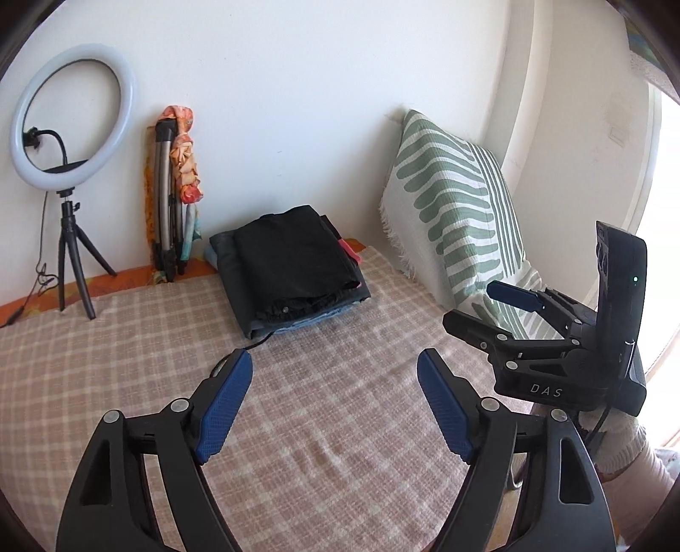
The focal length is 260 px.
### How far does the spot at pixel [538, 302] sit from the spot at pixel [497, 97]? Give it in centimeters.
109.4

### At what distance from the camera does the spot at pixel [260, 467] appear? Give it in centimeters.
22.6

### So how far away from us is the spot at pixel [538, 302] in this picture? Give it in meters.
0.177

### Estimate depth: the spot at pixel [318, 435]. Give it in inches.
10.8

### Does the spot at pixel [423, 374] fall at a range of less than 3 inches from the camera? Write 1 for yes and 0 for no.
0

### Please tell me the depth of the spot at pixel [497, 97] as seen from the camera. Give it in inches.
29.0

